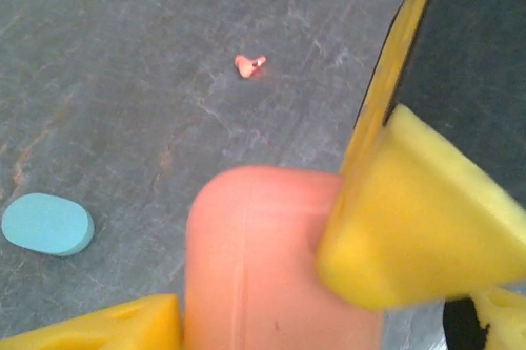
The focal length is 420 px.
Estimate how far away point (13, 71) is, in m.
0.363
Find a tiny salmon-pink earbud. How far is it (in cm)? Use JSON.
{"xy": [250, 64], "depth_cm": 39.9}
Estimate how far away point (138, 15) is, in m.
0.409
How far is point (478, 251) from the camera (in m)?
0.066
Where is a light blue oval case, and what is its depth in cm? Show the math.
Pixel: (46, 225)
Edges: (40, 252), (56, 195)
Apparent span = √((56 − 40)² + (252 − 195)²) = 59 px
Physical span ≈ 4.1 cm
Depth = focal length × physical span ÷ apparent span = 420 × 4.1 ÷ 59 = 29.2 cm
